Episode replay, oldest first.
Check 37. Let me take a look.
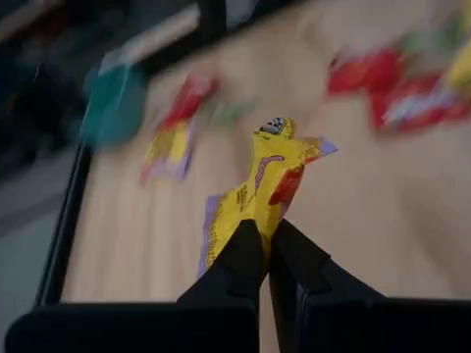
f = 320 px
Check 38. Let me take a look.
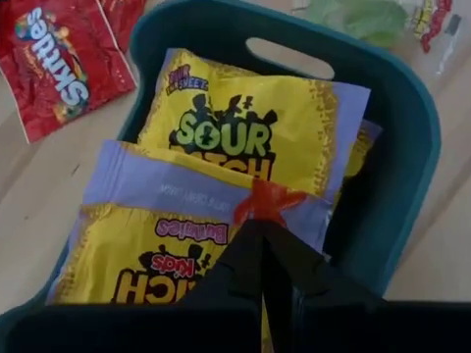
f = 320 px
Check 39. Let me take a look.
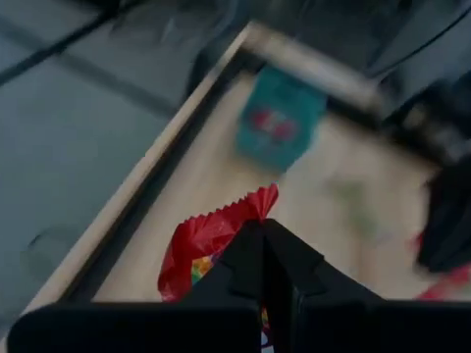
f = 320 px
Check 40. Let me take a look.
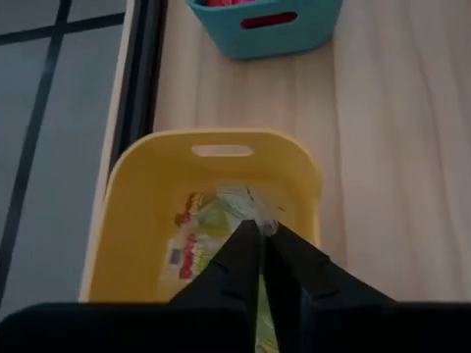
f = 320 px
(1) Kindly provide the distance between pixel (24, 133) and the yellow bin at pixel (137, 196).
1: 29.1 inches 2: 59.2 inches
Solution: 2
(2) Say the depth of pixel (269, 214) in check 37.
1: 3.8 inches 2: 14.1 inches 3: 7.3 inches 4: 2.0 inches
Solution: 1
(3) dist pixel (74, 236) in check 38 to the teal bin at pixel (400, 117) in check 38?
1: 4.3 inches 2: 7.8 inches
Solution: 1
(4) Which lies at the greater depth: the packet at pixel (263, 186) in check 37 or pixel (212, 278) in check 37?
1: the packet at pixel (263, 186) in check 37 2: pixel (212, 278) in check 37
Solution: 1
